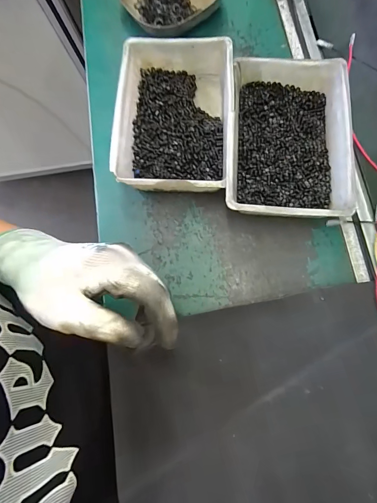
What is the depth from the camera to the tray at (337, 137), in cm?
36.2
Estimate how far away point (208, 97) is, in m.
0.348
